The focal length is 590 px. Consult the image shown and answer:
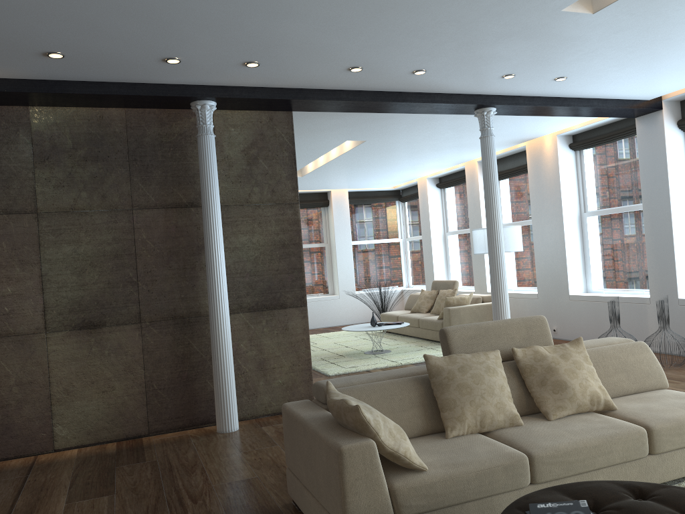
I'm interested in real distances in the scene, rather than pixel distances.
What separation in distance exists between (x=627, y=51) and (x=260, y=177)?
3.41 meters

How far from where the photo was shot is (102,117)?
517 centimetres

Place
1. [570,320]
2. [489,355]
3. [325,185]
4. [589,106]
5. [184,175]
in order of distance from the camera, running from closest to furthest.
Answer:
[489,355] → [184,175] → [589,106] → [570,320] → [325,185]

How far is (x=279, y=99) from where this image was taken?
17.4 ft

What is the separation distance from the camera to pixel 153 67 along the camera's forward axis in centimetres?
454

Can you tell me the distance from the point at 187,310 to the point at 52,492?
1.84 metres

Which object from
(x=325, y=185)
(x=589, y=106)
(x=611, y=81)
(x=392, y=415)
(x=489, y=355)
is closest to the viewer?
(x=392, y=415)

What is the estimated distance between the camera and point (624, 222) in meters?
8.00

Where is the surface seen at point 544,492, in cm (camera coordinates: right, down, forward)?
(86, 100, 252)

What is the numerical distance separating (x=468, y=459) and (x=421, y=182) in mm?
9958

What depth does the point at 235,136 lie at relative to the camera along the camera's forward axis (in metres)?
5.58

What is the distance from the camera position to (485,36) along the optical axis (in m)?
4.43

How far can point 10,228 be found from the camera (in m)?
4.89

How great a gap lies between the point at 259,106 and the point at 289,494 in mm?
3463

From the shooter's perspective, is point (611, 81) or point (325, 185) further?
point (325, 185)

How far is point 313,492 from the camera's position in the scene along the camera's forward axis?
301 cm

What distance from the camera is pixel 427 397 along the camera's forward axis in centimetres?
342

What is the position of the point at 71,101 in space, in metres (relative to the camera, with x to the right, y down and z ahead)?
(-2.24, -1.28, 4.90)

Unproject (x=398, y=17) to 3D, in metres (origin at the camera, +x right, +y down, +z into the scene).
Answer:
(0.37, -1.60, 3.95)

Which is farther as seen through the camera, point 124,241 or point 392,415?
point 124,241

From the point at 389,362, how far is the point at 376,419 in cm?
519

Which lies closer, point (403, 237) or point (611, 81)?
point (611, 81)

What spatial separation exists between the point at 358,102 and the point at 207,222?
5.99 ft
